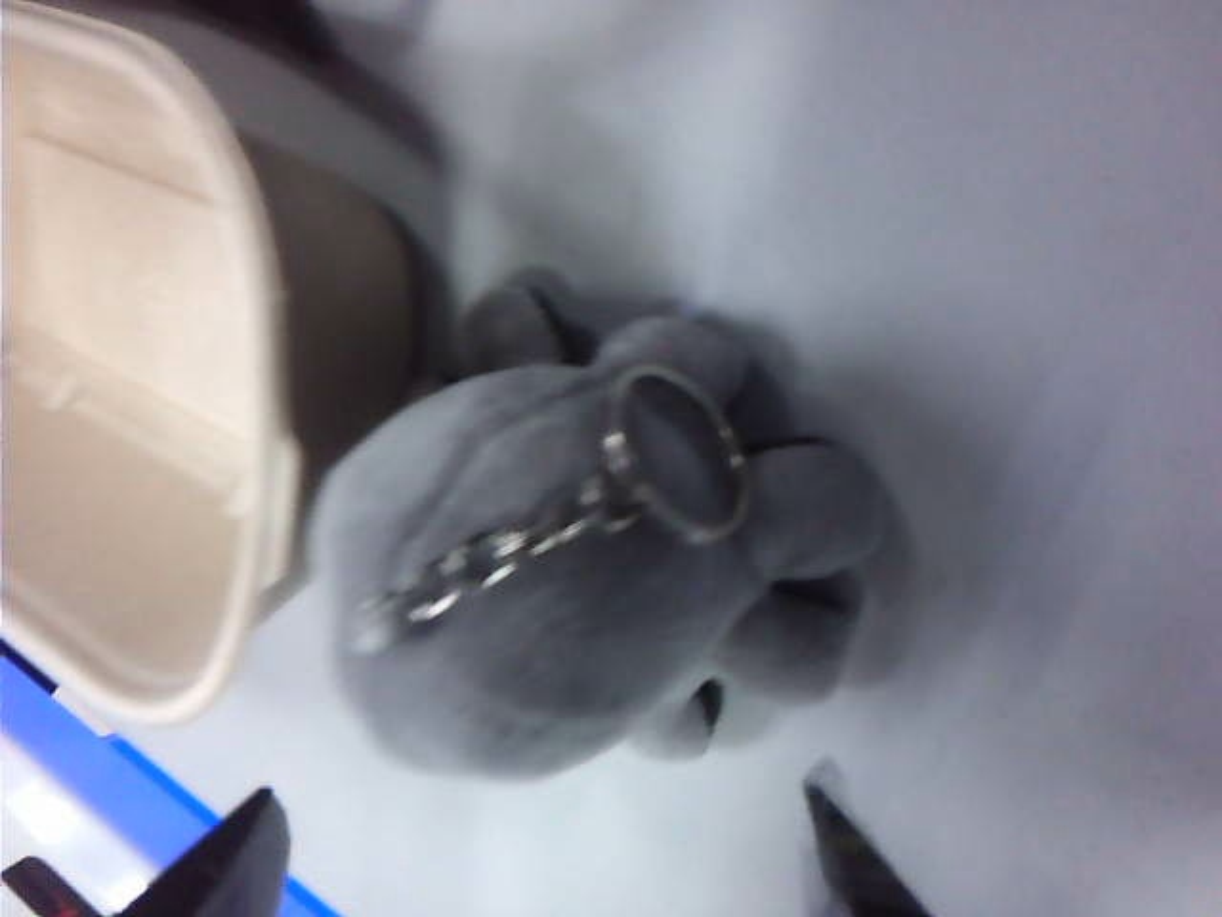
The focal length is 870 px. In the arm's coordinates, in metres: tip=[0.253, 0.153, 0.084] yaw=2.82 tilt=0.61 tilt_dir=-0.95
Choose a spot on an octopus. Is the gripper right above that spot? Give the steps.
Octopus: at (556, 612)
Going straight down, the gripper lands at: (601, 741)
Error right in the picture ≈ -0.003 m
Error up in the picture ≈ 0.017 m
Picture right, in the arm's axes = (cos(yaw), sin(yaw)) = (cos(2.82), sin(2.82)) = (-0.949, 0.316)
Picture up, in the arm's axes = (-sin(yaw), cos(yaw)) = (-0.316, -0.949)
Move = error right × picture right + error up × picture up = -0.003 × (-0.949, 0.316) + 0.017 × (-0.316, -0.949) = (-0.003, -0.017) m
New position = tip + move = (0.253, 0.153) + (-0.003, -0.017) = (0.250, 0.136) m
Length of the move = √((-0.003)² + (-0.017)²) = 0.017 m
Lined up (within 0.02 m)? 0.017 < 0.02, so yes
